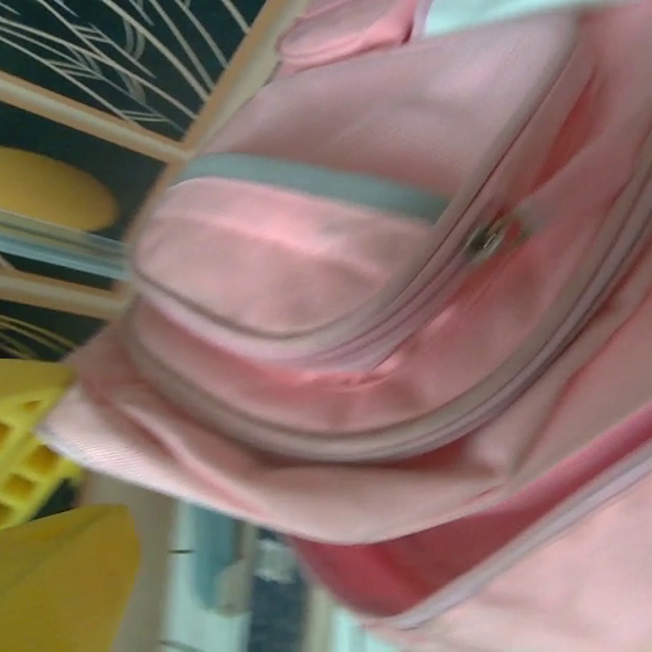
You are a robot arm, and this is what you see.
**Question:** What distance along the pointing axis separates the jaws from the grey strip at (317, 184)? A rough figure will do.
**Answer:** Around 0.11 metres

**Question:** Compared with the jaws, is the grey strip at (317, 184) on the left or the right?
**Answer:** Left

